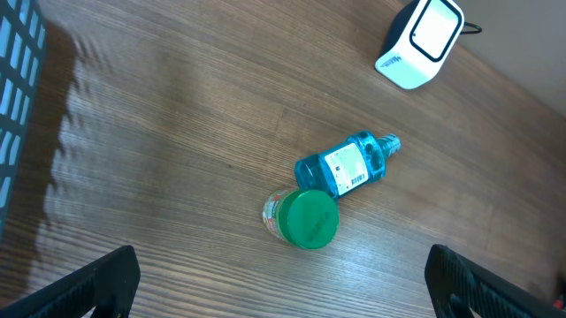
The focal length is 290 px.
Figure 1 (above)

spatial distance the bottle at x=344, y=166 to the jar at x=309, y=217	0.115 meters
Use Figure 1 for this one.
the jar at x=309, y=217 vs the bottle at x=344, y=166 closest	the jar
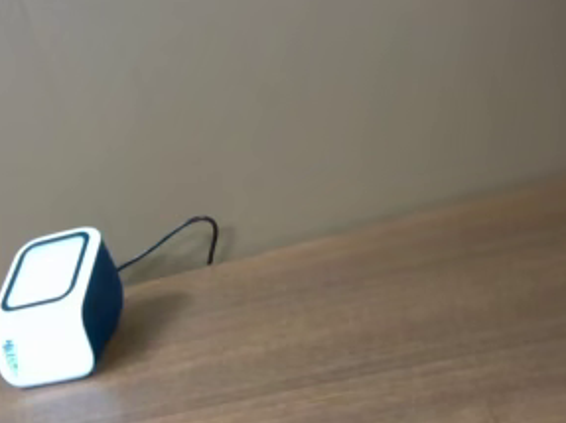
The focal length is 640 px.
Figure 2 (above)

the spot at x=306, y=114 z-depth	0.603 meters
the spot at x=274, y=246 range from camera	0.652 meters
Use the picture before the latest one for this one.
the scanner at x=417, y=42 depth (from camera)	0.427 meters
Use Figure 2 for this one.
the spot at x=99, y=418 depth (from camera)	0.455 meters
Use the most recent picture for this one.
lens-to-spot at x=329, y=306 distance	0.504 meters
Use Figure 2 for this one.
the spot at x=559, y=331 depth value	0.398 meters
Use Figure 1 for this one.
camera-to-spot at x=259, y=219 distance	0.380 meters
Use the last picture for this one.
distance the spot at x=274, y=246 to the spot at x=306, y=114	0.138 meters
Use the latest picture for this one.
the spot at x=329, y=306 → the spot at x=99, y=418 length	0.193 meters
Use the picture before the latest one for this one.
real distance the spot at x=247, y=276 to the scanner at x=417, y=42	0.413 meters
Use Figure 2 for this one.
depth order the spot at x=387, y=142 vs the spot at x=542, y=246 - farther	the spot at x=387, y=142
